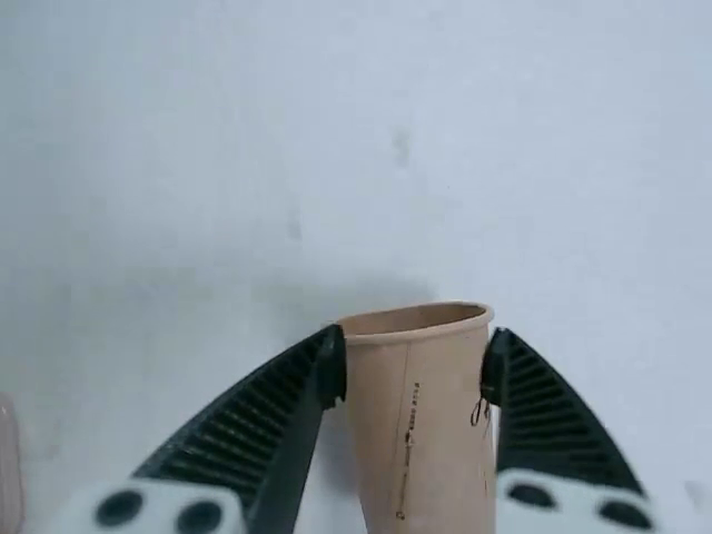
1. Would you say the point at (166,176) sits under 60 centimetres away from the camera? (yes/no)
Yes
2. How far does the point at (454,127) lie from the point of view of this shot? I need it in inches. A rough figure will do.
10 inches from the camera.
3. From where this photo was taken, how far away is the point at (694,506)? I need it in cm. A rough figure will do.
Roughly 25 centimetres from the viewpoint.
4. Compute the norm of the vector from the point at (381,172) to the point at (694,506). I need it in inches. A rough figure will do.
Best guess: 9 inches.
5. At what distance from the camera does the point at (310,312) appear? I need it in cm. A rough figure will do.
Close to 25 centimetres.
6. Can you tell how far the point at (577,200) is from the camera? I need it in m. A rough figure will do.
I'd estimate 0.26 metres.
